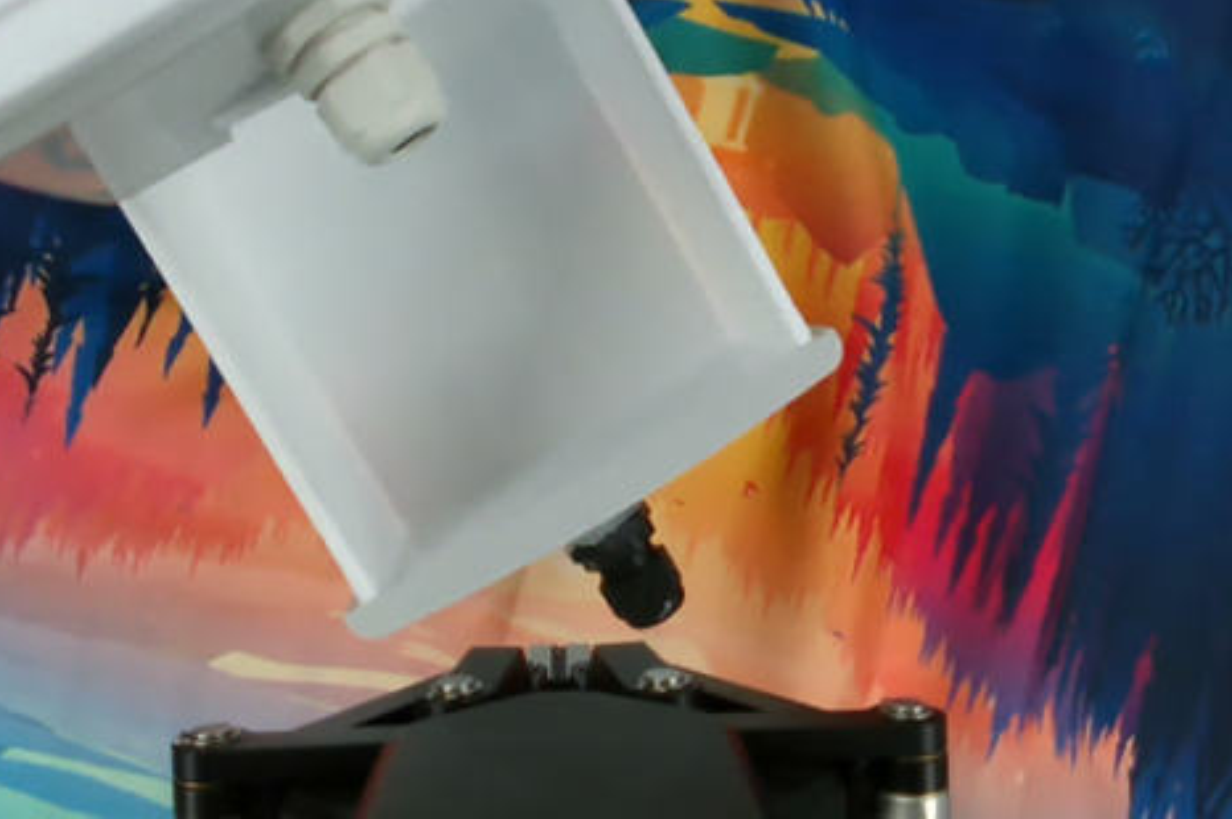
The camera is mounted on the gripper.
Check whether the handle at (633, 569) measures more than 5 cm from side to side. Return a boolean. Answer: false
Give the true size of the handle at (633, 569) along its longest axis. Answer: 3.8 cm
How far back from the lens is the handle at (633, 569)? Answer: 36.7 cm
